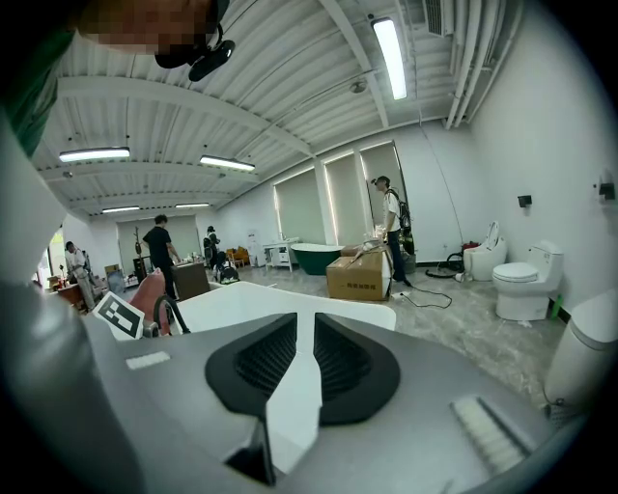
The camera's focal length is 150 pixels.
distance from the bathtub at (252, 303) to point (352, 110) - 3.2 m
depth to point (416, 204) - 2.3 m
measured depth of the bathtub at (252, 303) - 1.3 m
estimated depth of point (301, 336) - 0.9 m
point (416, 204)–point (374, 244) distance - 1.6 m
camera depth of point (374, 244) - 1.7 m
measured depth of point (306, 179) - 3.6 m
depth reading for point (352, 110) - 1.9 m
